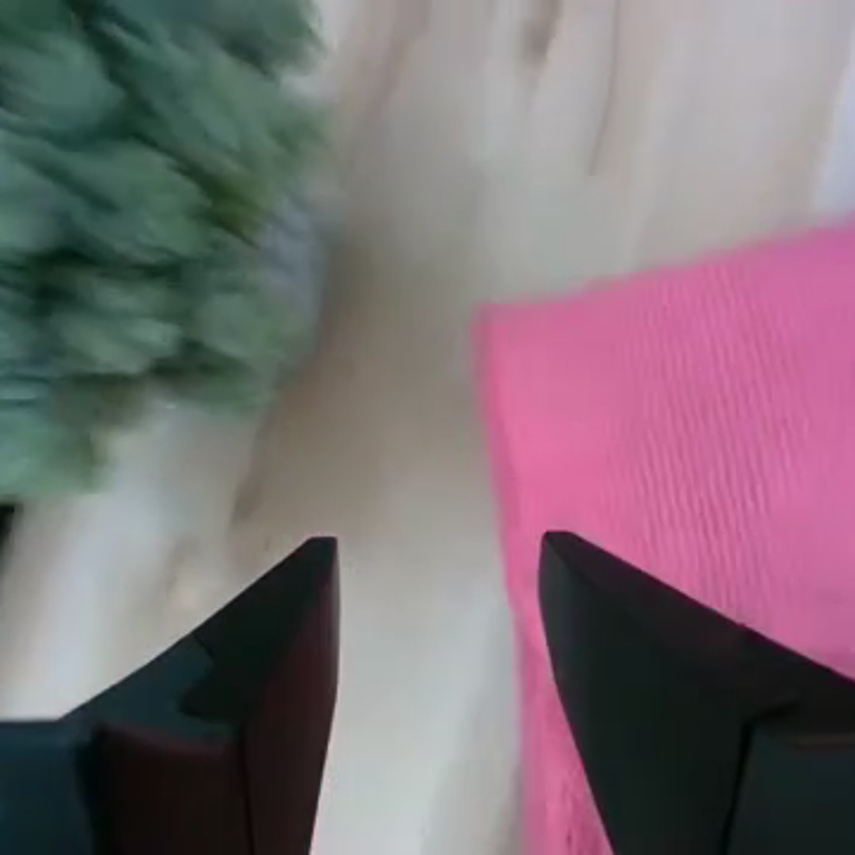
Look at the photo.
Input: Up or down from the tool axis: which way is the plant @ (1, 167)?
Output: up
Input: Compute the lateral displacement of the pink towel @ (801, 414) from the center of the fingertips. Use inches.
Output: right by 3.4 inches
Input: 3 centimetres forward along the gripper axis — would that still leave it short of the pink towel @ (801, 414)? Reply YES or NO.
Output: YES
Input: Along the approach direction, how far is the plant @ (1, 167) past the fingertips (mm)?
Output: 40 millimetres
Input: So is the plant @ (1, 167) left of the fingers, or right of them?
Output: left
